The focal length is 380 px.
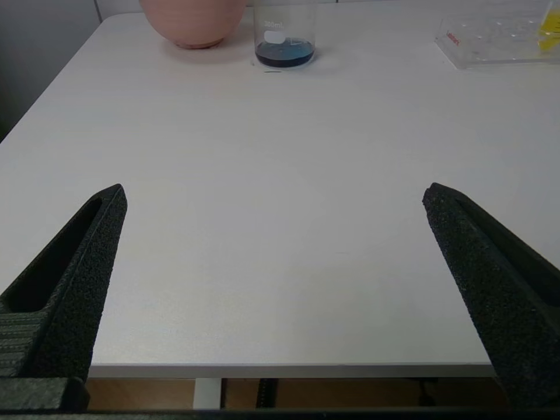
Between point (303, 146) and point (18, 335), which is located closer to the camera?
point (18, 335)

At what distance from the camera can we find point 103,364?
0.682 feet

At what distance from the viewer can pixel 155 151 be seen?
1.129 feet

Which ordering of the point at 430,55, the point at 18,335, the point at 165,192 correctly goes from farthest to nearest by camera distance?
the point at 430,55 > the point at 165,192 > the point at 18,335

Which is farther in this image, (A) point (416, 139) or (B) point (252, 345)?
(A) point (416, 139)

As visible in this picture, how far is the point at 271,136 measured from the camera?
14.10 inches

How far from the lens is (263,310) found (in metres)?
0.232

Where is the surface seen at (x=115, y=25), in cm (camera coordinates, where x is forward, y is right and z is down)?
(56.2, -25.6, -28.7)

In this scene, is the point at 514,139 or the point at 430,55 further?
the point at 430,55

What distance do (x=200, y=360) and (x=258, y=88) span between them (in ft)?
1.003

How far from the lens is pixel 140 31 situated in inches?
21.53

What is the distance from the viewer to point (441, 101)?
39.7 cm

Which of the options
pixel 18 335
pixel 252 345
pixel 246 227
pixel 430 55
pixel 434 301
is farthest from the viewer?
pixel 430 55

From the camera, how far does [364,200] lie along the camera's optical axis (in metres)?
0.299

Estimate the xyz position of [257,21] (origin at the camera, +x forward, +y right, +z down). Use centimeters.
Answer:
(44.0, -2.7, -22.2)

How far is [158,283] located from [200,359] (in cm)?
6.2

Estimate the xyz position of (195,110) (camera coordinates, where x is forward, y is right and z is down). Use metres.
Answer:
(0.392, -0.090, -0.105)

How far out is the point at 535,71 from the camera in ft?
1.435

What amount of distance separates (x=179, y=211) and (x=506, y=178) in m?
0.261

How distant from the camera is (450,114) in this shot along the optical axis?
15.00 inches

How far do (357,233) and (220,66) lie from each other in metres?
0.297

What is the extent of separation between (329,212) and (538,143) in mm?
205

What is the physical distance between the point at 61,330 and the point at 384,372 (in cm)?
18.4
